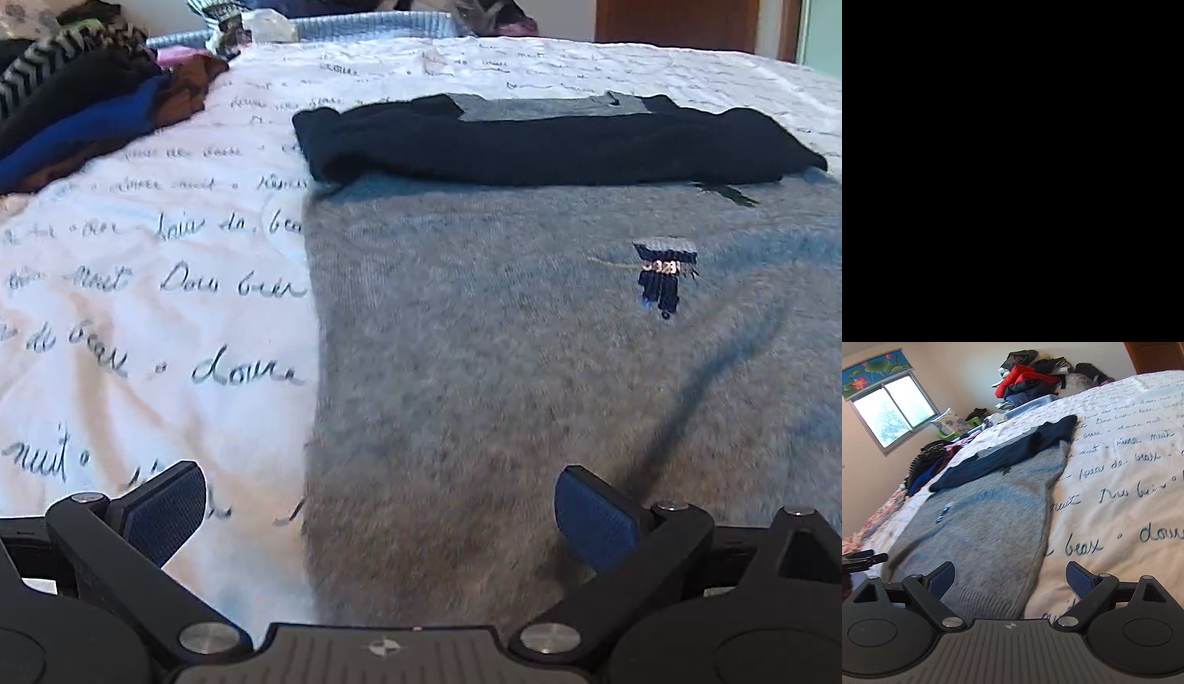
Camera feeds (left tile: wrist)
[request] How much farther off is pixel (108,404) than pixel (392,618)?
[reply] about 57 mm
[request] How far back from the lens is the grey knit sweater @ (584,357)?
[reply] about 225 mm
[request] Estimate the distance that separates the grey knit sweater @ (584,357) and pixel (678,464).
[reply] about 61 mm
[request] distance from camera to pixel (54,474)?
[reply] about 175 mm
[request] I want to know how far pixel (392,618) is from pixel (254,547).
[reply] about 48 mm
